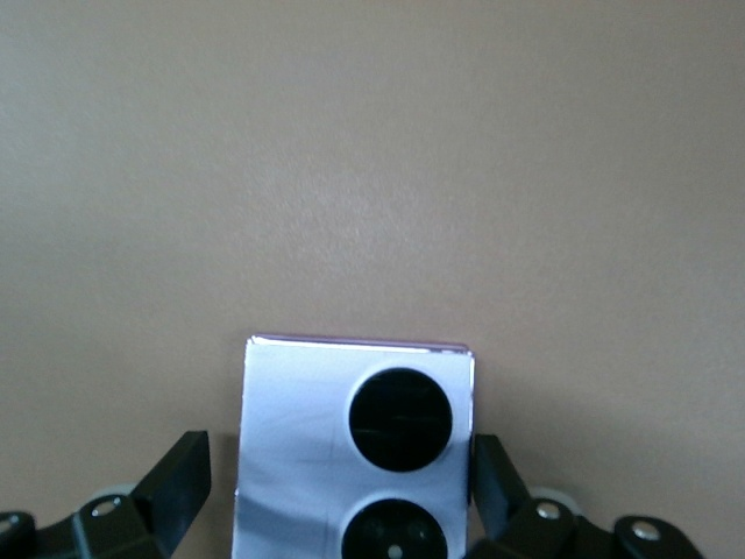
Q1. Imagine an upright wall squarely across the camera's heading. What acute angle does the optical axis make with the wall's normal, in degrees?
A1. Roughly 84 degrees.

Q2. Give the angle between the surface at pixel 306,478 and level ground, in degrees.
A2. Roughly 0 degrees.

